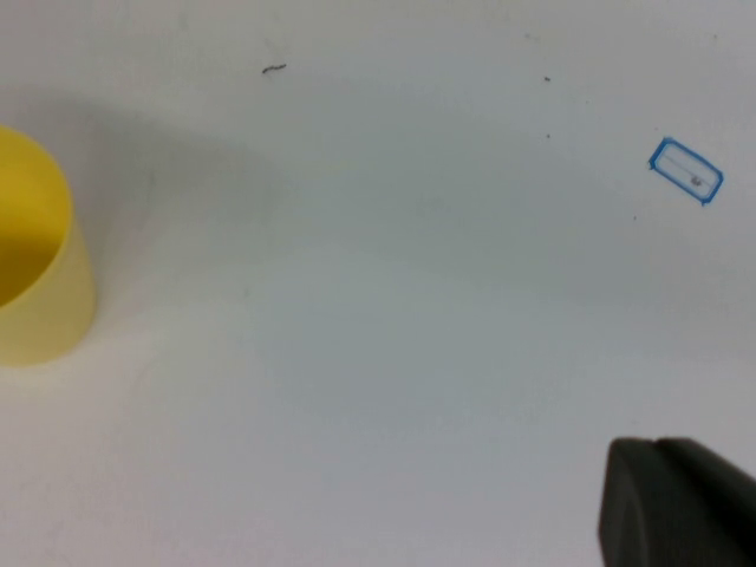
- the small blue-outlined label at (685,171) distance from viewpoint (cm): 39.2
